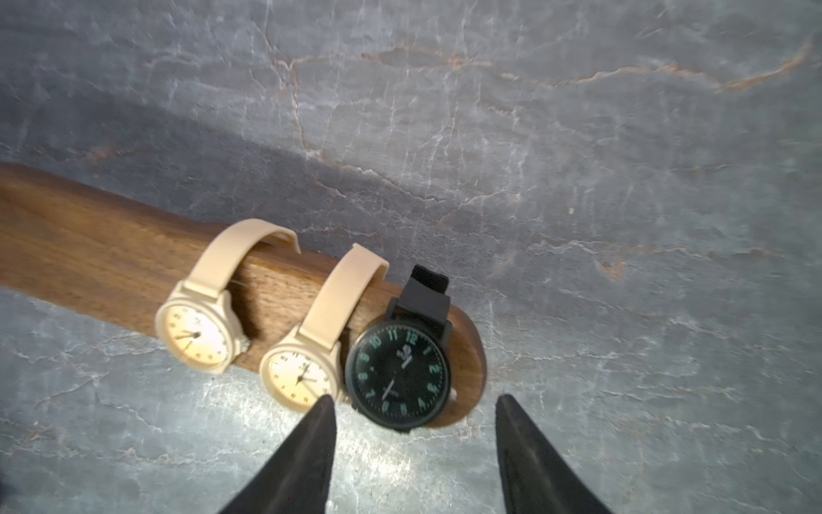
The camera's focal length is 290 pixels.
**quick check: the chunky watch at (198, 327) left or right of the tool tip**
It's left for the chunky watch at (198, 327).

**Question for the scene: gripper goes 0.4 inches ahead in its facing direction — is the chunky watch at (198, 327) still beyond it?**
yep

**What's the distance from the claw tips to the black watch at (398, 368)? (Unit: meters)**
Estimated at 0.015 meters.

